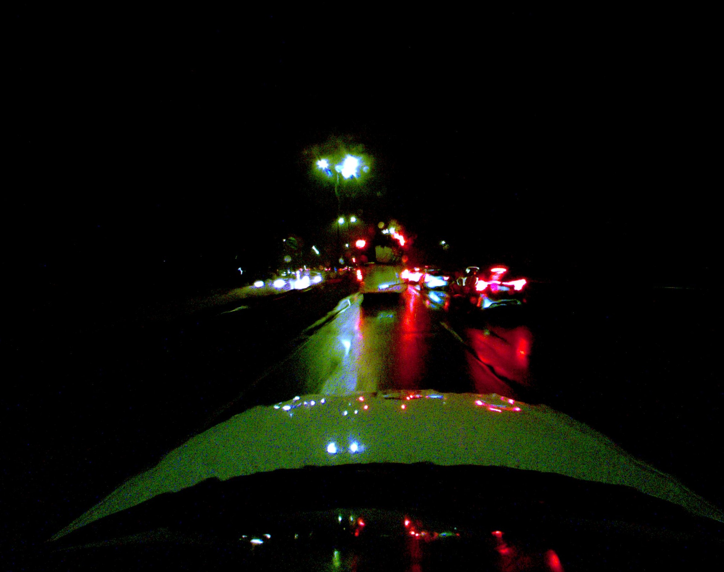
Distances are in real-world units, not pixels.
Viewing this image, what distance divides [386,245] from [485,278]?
6480 mm

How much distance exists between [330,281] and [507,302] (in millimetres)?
14767

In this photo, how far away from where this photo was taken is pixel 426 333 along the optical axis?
24.1ft

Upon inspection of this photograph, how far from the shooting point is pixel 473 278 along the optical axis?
9760 millimetres

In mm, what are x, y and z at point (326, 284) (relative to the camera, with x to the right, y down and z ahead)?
(-2242, -94, 20250)

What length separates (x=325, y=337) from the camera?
737 cm

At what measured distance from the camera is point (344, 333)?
26.1 ft

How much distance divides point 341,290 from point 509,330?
14.1m

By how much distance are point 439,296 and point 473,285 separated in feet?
38.8

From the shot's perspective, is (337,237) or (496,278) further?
(337,237)

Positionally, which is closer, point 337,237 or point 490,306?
point 490,306

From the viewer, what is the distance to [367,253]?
15112 millimetres

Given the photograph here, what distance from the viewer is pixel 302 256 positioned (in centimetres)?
1304

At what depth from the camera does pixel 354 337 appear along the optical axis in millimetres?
7268

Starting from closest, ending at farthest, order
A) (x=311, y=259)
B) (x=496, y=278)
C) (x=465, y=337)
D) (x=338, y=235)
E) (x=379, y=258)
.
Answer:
(x=465, y=337) < (x=496, y=278) < (x=311, y=259) < (x=379, y=258) < (x=338, y=235)

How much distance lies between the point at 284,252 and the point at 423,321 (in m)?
6.59

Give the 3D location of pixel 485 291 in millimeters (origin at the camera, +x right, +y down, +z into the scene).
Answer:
(3727, 179, 9348)

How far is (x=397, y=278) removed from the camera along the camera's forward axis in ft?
49.5

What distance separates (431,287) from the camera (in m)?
21.1

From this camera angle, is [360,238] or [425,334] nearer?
[425,334]

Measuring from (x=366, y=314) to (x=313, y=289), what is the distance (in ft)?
8.97

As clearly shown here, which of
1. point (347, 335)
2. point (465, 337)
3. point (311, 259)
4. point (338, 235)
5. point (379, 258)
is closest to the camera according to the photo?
point (465, 337)

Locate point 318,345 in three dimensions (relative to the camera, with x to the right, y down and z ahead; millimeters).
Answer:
(-887, 1207, 6752)
